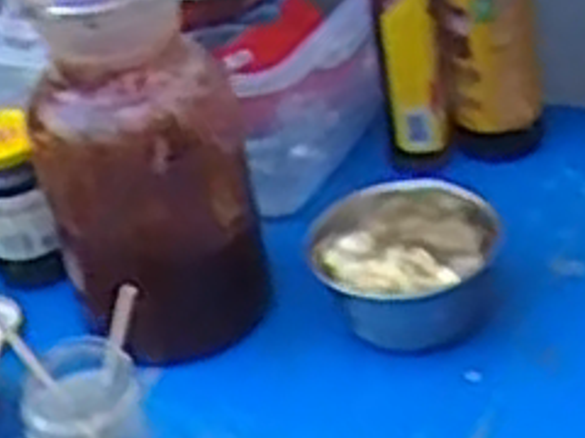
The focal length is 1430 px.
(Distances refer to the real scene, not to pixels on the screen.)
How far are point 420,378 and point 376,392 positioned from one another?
0.030 metres

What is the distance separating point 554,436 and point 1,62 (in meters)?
0.549

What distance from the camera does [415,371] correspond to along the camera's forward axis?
0.942 metres

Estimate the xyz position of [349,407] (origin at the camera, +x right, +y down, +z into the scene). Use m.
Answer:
(0.037, 0.123, 0.932)

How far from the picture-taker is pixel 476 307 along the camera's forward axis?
0.945 metres

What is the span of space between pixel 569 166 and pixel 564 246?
0.283 feet

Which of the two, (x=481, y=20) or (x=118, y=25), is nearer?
(x=118, y=25)

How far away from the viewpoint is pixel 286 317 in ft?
3.367

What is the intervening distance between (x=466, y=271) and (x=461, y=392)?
0.416ft

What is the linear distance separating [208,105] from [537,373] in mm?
276

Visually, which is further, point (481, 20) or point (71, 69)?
point (481, 20)

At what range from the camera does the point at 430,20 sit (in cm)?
108.2

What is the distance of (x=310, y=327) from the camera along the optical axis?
39.69 inches

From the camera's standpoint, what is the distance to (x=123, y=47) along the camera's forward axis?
2.944 ft

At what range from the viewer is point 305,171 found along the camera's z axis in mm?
1132

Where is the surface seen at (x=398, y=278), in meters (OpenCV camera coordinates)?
(0.071, 0.040, 0.960)

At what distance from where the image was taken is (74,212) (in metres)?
0.954

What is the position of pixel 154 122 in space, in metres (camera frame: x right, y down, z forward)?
(-0.087, -0.061, 0.900)

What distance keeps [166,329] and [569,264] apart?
28.9 cm

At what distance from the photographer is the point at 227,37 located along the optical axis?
1.129 m

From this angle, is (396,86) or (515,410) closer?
(515,410)
